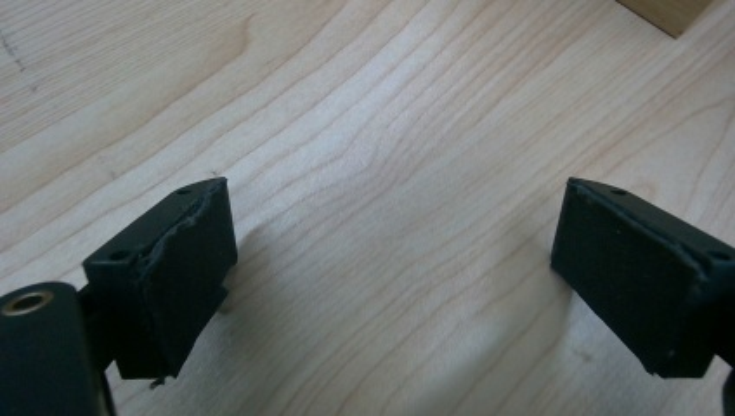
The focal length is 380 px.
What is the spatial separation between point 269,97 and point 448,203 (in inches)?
2.56

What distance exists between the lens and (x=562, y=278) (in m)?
0.096

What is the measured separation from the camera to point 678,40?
13.0 cm

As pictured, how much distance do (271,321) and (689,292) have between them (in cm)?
8.3

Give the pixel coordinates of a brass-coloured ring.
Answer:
(26,304)

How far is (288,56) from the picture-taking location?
12.7 cm

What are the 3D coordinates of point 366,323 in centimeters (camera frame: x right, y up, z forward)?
(0.0, -2.8, 9.2)

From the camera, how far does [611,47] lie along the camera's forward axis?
0.129 metres

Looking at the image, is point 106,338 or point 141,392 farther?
point 141,392

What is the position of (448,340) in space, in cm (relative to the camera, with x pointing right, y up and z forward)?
(2.0, -3.2, 9.0)

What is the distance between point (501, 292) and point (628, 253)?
32mm

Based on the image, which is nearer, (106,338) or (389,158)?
(106,338)

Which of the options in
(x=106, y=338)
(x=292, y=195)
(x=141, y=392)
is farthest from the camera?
(x=292, y=195)

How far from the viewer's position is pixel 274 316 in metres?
0.092

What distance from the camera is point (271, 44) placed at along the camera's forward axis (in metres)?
0.129

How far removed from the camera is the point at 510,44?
12.9cm

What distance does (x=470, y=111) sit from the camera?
0.118 metres

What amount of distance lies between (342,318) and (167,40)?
0.112 meters
